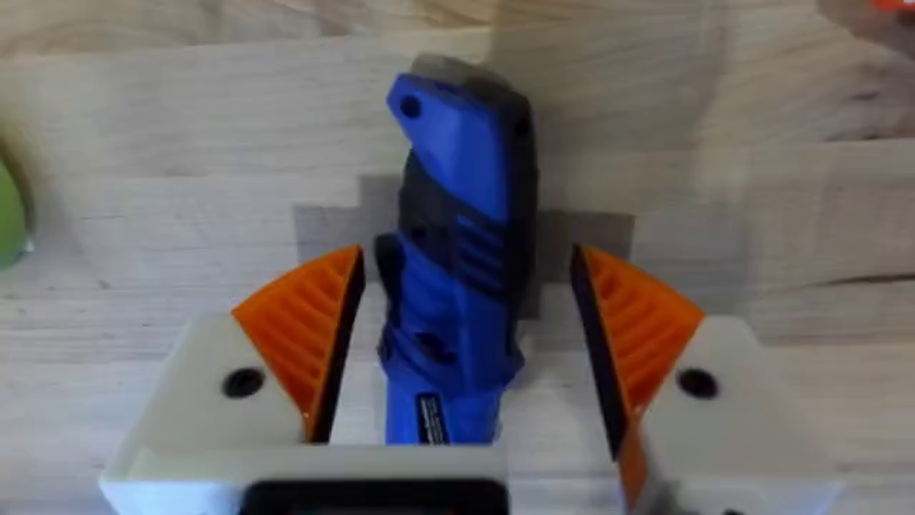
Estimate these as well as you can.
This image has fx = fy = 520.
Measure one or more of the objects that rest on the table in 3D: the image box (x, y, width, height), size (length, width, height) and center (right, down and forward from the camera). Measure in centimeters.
1. blue cordless screwdriver: [375, 73, 164, 372]; [13.5, 5.2, 4.3]; [-0.1, 0.5, 19.1] cm

